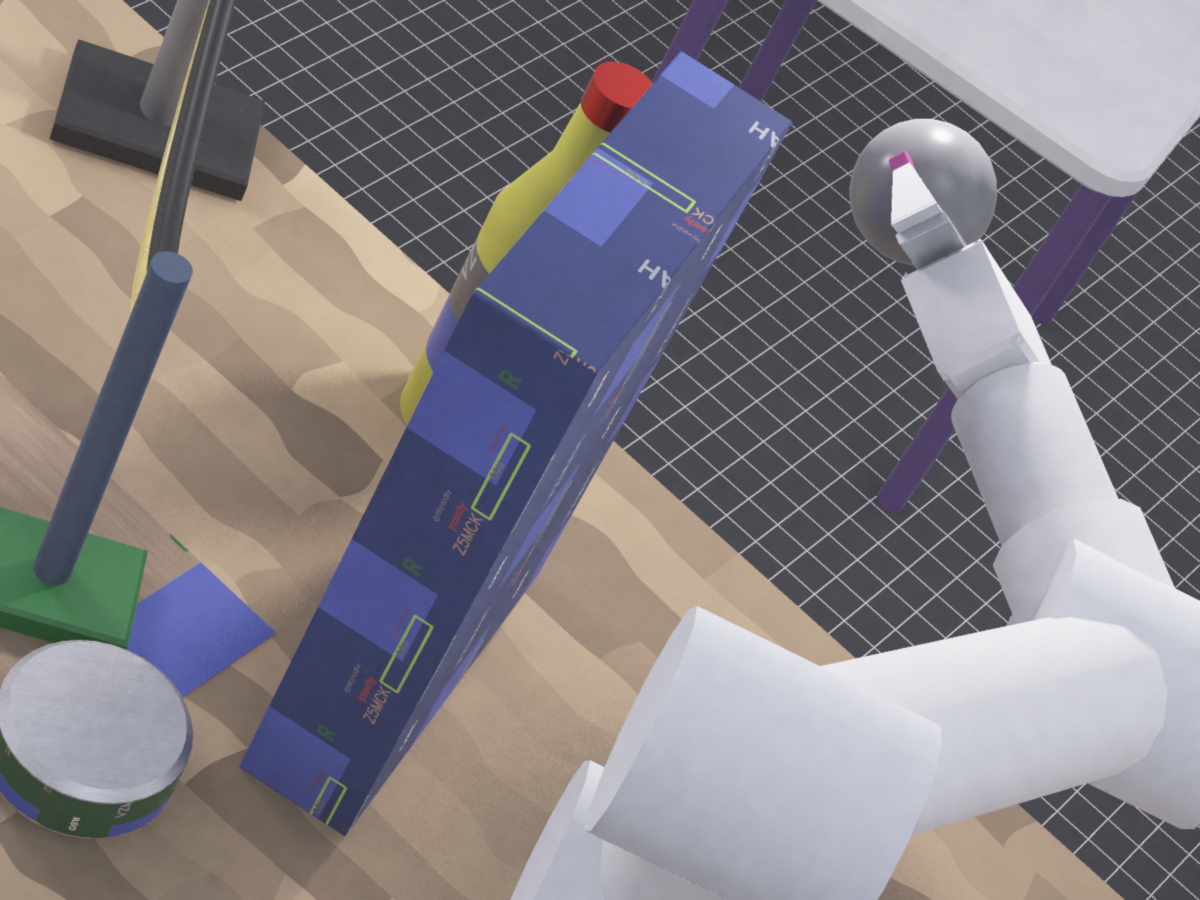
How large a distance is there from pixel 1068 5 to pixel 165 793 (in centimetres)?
172.7

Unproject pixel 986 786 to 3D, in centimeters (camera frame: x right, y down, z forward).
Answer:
(14.2, 12.4, 118.3)

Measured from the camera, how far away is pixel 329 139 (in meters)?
3.11

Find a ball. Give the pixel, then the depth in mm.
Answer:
[939,171], 1430 mm

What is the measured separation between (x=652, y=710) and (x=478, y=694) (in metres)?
0.41

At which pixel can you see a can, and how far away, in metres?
(90,739), 1.356 metres

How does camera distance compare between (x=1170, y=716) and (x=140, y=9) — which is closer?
(x=1170, y=716)

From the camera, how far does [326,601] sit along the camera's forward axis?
133.7cm

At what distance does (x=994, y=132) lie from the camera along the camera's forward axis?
3527 mm

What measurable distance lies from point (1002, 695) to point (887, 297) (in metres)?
2.10

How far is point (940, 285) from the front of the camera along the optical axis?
4.577ft

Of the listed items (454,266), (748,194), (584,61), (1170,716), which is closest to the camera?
(1170,716)

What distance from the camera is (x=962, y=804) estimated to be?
3.858 feet

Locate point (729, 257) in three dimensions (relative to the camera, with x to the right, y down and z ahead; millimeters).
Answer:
(129, -192, 3218)

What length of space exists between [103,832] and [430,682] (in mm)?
154

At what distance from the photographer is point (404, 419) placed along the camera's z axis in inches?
63.02

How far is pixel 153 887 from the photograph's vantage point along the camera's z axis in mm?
1362

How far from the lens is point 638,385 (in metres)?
1.43

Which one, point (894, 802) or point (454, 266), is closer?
point (894, 802)
